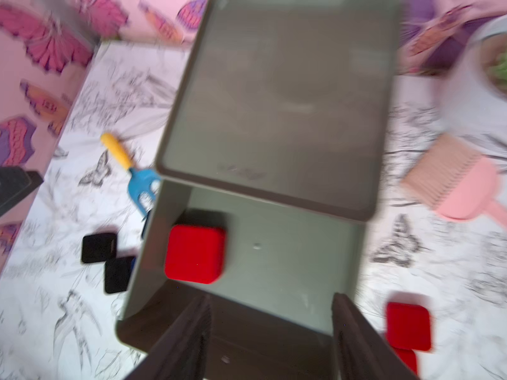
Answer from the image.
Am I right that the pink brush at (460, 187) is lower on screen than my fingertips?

No.

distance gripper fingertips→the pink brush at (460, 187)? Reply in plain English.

The distance from the fingertips to the pink brush at (460, 187) is 15.5 in.

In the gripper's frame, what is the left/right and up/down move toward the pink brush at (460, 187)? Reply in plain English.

To center the pink brush at (460, 187) on the tool axis, the gripper moves 11.8 in to the right and 2.7 in down.

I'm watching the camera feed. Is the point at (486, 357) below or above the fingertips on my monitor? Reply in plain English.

The point at (486, 357) appears below the fingertips in the frame.

